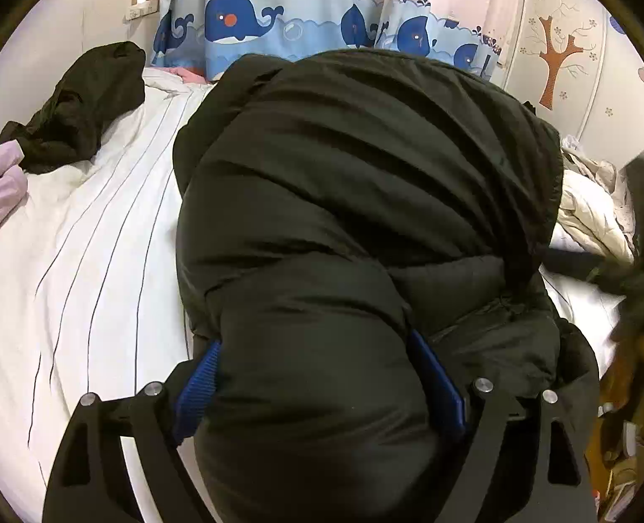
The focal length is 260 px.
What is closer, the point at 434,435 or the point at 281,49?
the point at 434,435

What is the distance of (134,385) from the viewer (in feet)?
0.50

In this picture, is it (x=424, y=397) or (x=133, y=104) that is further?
(x=133, y=104)

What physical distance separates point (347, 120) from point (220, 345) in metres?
0.12

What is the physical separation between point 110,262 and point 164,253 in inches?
3.11

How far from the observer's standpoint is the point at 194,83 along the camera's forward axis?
70.0 centimetres

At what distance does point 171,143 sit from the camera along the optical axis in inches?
18.87

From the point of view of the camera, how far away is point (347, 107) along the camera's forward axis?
0.384ft

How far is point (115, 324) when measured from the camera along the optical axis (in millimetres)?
187

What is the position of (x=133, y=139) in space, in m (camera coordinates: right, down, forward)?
(-0.490, -0.324, 0.485)

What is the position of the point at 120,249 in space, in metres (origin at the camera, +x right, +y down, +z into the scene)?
(-0.254, -0.016, 0.252)

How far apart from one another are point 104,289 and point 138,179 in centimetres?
26.5

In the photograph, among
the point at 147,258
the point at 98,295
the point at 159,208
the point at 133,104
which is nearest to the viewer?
the point at 98,295

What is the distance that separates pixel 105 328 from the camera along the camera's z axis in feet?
0.59

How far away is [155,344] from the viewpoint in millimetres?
185

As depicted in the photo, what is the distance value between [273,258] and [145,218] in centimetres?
30.5

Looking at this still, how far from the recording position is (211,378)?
8.4 centimetres
